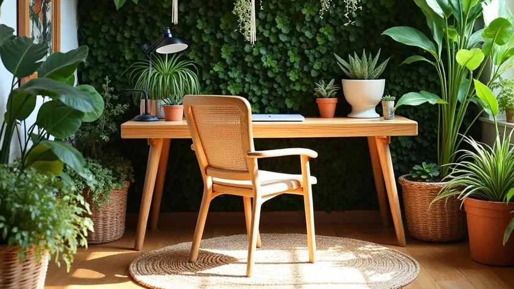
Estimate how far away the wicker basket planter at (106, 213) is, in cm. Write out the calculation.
Edges: (127, 182), (88, 243)
Physical size ≈ 44.2 cm
Apparent size = √((127 - 88)² + (243 - 182)²) = 72 px
Focal length ≈ 640 px
Distance from the camera = focal length · physical size / apparent size = 640 · 44.2 / 72 = 392.9 cm
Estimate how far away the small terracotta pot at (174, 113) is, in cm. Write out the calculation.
Edges: (163, 112), (183, 112)
Physical size ≈ 12.2 cm
Apparent size = 183 - 163 = 20 px
Distance from the camera = focal length · physical size / apparent size = 640 · 12.2 / 20 = 390.4 cm
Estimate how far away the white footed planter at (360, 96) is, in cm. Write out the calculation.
Edges: (341, 85), (384, 85)
Physical size ≈ 28.4 cm
Apparent size = 384 - 341 = 43 px
Distance from the camera = focal length · physical size / apparent size = 640 · 28.4 / 43 = 422.7 cm
